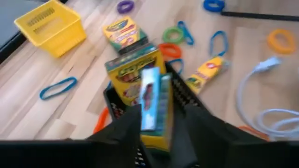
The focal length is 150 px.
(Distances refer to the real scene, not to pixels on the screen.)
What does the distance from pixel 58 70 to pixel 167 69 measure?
0.835ft

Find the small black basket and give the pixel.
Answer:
[184, 95]

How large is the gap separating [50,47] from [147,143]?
308 mm

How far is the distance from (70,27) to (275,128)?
1.354ft

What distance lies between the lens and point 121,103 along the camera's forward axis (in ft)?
0.79

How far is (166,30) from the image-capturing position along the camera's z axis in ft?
1.15

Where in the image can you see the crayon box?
[137, 88]

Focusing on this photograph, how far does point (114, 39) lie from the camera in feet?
1.07

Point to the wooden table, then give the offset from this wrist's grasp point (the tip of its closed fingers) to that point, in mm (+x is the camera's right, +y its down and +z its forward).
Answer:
(42, 121), offset (-209, 48, 165)

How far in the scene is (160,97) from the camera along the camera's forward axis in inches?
6.11

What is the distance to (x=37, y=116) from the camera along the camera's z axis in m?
0.28

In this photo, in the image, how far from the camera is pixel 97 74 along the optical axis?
315 mm

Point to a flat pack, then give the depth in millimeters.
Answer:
[151, 101], 150 millimeters

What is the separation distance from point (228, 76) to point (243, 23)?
0.15 m

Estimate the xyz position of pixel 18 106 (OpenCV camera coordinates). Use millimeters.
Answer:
(-266, 43, 301)

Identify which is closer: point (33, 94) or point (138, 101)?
point (138, 101)

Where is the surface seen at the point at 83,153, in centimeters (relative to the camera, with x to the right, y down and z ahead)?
(-1.6, 1.6, 3.5)

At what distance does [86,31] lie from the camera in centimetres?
40.0

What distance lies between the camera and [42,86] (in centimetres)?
31.9

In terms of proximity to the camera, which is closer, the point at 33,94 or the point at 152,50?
the point at 152,50

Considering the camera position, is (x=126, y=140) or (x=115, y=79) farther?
(x=115, y=79)

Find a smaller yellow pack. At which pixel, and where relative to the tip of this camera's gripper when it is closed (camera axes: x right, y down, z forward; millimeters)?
(205, 74), offset (81, -38, 144)
